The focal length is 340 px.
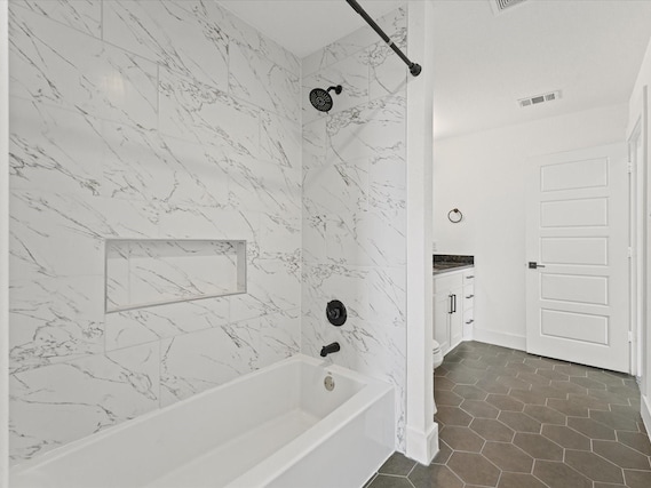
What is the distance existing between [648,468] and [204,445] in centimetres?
231

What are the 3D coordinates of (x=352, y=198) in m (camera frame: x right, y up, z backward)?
(0.17, 0.28, -2.06)

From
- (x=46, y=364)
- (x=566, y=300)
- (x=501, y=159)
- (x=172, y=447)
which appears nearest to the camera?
(x=46, y=364)

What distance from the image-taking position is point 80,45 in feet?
4.68

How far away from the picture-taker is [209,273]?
191 cm

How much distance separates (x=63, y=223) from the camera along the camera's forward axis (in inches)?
54.7

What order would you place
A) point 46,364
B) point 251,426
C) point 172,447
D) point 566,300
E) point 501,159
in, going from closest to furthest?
point 46,364, point 172,447, point 251,426, point 566,300, point 501,159

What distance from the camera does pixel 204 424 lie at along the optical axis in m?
1.76

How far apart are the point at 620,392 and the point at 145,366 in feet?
10.9

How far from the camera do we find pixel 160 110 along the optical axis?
1.66 meters

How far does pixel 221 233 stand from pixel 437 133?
318 centimetres

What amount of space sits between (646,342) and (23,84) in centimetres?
346

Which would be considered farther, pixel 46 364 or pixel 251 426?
pixel 251 426

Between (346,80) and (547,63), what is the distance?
1.57 metres

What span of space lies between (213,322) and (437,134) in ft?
11.4

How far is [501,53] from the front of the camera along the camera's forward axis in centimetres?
232

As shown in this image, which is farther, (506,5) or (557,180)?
(557,180)

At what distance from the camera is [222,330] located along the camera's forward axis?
1.90 meters

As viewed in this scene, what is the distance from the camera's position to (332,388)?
204 cm

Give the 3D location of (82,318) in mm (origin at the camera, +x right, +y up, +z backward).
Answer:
(-1001, -308, -1435)

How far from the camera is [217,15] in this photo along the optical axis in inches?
74.2

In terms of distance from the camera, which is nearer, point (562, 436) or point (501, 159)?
point (562, 436)

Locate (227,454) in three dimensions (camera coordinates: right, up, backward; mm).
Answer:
(-505, -1091, -1761)
